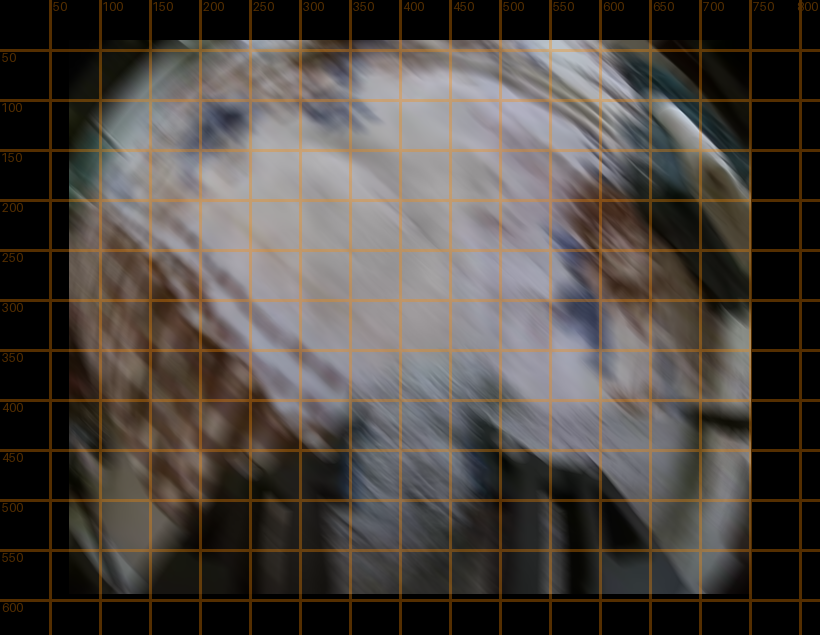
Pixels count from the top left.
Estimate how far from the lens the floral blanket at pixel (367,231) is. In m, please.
0.15 m
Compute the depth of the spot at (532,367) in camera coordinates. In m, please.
0.14 m
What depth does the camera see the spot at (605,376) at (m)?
0.14 m
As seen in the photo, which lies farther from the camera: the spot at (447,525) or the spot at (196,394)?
the spot at (196,394)
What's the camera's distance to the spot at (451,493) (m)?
0.08 m
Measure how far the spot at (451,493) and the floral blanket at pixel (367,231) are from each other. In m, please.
0.14 m
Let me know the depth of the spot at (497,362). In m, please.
0.14 m
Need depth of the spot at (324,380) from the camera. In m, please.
0.13 m
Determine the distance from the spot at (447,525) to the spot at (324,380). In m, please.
0.09 m
